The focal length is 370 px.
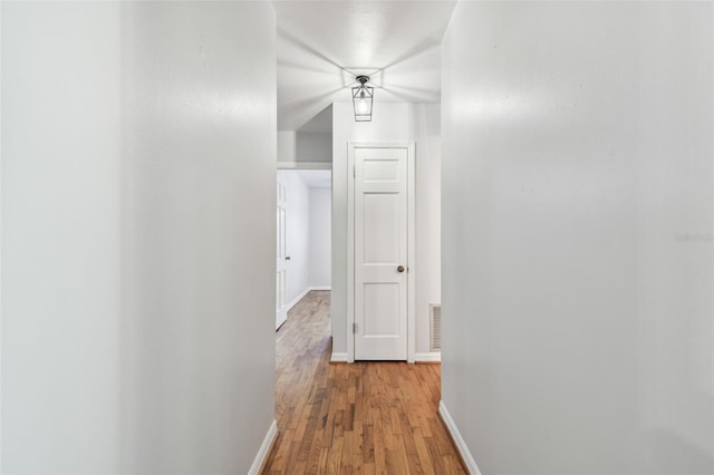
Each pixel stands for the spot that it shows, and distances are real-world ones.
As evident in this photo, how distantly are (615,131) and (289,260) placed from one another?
611cm

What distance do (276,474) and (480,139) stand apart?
75.0 inches

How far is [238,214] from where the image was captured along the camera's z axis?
5.16 feet

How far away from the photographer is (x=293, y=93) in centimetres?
341

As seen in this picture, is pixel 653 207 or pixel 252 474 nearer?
pixel 653 207

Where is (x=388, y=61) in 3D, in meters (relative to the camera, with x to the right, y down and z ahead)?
(0.24, -1.33, 2.82)

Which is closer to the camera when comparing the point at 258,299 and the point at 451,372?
the point at 258,299

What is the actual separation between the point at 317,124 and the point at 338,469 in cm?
337

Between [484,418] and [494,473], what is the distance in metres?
0.20

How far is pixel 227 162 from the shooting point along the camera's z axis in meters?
1.44

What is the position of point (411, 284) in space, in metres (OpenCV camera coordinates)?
(0.52, 0.46, 3.61)

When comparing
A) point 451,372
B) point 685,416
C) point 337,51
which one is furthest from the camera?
point 337,51

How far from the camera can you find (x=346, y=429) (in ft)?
7.58

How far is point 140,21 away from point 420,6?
69.7 inches

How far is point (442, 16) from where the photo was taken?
2.25 metres

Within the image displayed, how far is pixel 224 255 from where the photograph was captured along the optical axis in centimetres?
142

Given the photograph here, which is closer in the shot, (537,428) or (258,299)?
(537,428)

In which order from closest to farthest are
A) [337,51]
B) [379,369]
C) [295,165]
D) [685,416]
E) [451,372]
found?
[685,416], [451,372], [337,51], [379,369], [295,165]

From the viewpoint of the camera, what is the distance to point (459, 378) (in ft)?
6.84

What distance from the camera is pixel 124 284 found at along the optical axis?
0.81 metres

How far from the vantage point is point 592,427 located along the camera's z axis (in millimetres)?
884

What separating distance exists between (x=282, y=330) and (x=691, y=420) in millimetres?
4796

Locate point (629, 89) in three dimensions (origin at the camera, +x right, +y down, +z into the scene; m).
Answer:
(0.56, -0.30, 0.77)
